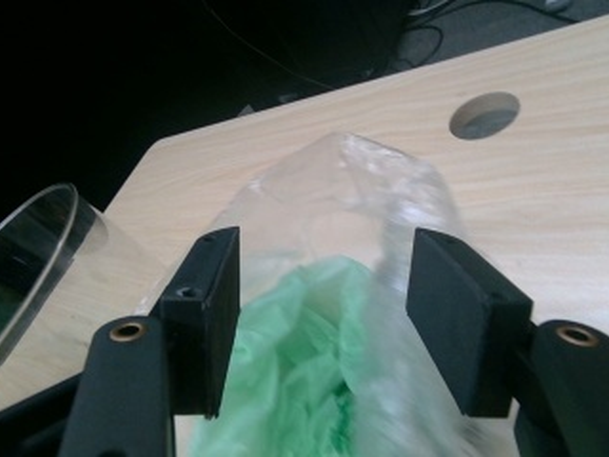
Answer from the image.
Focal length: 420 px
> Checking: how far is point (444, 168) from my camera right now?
30.7 centimetres.
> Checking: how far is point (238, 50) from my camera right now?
153.3 centimetres.
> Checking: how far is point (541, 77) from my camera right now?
31.0 centimetres.
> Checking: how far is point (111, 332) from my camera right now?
6.6 centimetres.
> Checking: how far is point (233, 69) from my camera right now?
157.9 centimetres.
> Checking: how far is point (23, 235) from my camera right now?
28.1 centimetres.
